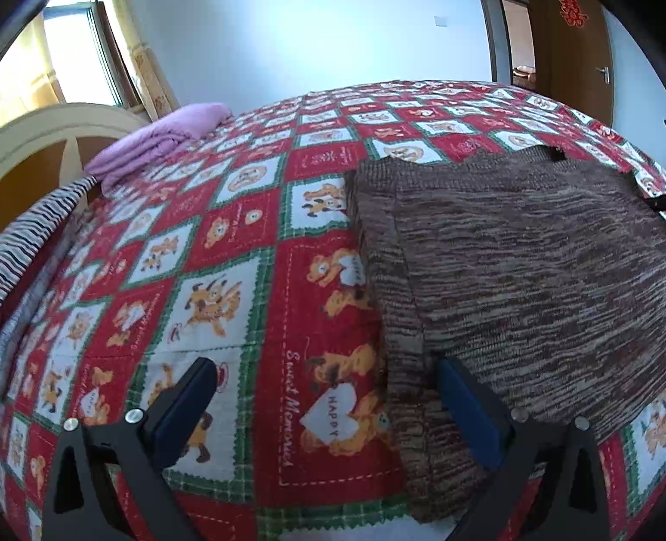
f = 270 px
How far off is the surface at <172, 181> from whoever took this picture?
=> About 42.2 centimeters.
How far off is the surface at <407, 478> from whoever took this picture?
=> About 7.6 centimeters.
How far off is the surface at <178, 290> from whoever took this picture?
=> About 18.8 centimeters.
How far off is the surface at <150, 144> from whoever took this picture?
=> About 62.8 centimeters.
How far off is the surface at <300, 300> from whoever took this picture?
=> About 15.3 centimeters.
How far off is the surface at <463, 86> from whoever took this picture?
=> About 70.7 centimeters.
